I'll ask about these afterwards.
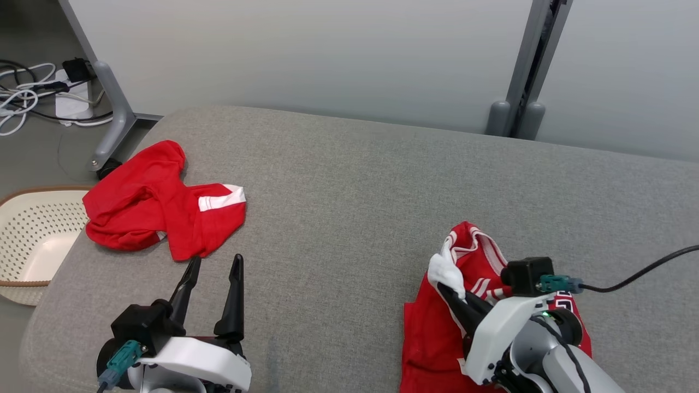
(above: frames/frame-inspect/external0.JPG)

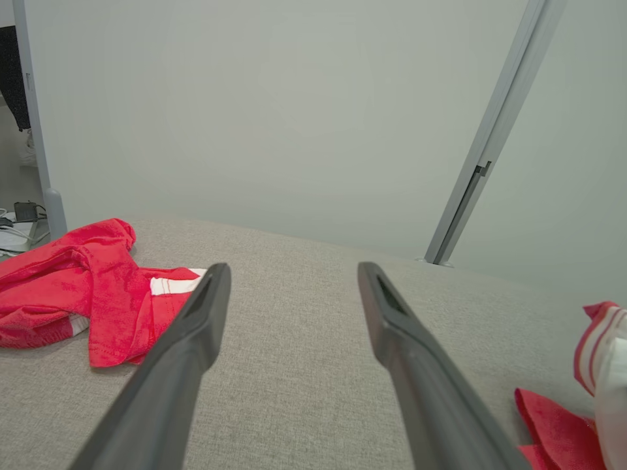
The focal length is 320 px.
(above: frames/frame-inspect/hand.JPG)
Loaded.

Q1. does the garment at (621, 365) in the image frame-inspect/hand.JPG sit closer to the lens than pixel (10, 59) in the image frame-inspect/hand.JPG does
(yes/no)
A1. Yes

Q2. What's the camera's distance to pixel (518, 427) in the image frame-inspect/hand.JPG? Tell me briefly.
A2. Pixel (518, 427) in the image frame-inspect/hand.JPG appears at a camera distance of 25.3 cm.

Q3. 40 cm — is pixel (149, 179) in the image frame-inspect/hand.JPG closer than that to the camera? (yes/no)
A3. No

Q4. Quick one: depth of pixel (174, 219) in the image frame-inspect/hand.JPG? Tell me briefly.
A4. The distance between the lens and pixel (174, 219) in the image frame-inspect/hand.JPG is 49.5 cm.

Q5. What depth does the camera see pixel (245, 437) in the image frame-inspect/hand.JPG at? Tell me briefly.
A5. The camera sees pixel (245, 437) in the image frame-inspect/hand.JPG at a depth of 21.0 cm.

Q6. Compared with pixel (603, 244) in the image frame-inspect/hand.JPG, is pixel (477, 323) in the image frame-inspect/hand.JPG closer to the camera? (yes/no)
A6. Yes

